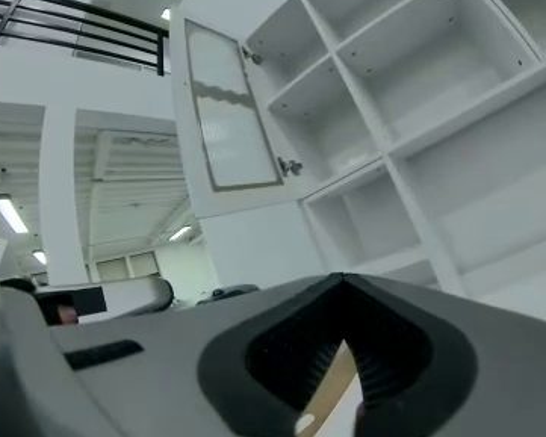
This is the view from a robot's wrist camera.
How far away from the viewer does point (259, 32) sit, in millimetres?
696 mm
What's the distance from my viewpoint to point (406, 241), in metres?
0.683 m
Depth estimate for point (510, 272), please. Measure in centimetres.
46.3 cm
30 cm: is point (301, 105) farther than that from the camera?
yes
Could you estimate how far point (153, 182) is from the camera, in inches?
133.0 in
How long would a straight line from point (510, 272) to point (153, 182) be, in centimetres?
387.7 cm
